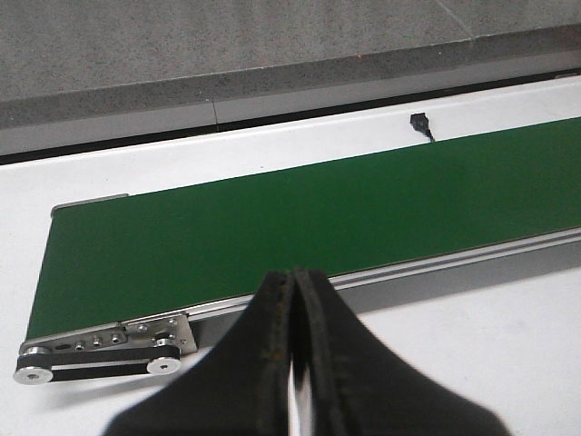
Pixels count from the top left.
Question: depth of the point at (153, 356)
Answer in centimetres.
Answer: 37 centimetres

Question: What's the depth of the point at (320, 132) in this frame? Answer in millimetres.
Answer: 640 millimetres

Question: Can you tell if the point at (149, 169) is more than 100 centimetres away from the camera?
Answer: Nope

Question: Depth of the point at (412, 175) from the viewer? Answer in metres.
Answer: 0.47 metres

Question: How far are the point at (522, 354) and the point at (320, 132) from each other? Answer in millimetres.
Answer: 373 millimetres

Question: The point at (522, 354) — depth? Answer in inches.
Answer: 16 inches

